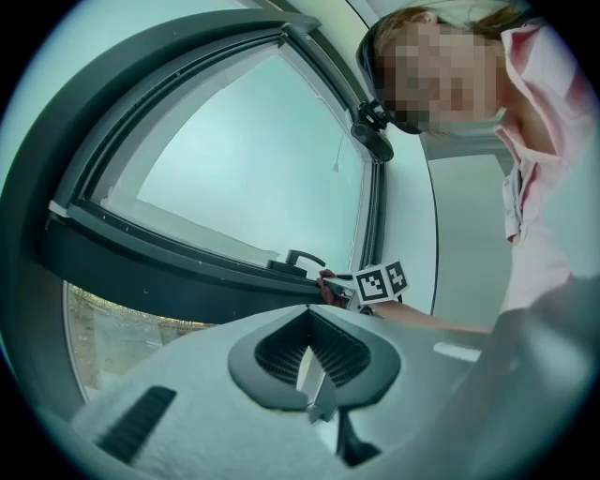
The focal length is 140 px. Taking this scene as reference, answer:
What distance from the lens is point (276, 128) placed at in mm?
333

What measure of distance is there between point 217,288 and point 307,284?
0.21 metres

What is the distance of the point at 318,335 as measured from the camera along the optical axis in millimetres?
91

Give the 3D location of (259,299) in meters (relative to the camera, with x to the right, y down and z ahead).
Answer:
(-0.080, 0.113, 0.240)

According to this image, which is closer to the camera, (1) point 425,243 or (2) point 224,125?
(2) point 224,125

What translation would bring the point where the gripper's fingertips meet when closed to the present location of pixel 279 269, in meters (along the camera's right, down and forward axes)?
(-0.059, 0.017, 0.194)

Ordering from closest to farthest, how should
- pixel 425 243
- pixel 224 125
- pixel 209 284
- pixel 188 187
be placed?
pixel 209 284
pixel 188 187
pixel 224 125
pixel 425 243

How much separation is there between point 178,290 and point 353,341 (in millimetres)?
214

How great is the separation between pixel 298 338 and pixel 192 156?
32.5 centimetres

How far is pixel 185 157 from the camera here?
195 millimetres

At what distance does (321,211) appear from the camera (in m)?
0.47

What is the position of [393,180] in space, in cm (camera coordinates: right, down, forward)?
(52.9, -33.4, 71.8)

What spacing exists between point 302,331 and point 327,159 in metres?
0.56

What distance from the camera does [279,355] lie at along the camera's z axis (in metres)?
0.07

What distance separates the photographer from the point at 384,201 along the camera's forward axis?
692 mm

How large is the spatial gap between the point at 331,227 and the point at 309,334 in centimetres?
44.6

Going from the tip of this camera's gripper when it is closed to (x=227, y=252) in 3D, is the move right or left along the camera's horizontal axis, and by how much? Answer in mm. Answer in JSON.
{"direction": "left", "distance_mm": 159}

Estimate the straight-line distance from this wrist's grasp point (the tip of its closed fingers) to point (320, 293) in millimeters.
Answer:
252

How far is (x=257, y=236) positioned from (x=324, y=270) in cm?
19.8

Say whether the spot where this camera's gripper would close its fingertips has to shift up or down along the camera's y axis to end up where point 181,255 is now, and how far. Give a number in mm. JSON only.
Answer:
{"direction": "up", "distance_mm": 29}

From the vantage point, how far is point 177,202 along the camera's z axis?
196 mm

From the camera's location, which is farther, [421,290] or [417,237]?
[417,237]

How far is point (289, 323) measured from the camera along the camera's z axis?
0.269 ft

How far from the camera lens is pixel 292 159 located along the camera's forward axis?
377 millimetres

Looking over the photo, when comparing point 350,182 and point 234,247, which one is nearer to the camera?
point 234,247

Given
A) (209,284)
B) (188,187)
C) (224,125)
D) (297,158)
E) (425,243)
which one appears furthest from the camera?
(425,243)

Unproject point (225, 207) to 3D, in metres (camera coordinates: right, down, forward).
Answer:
(-0.154, -0.059, 0.258)
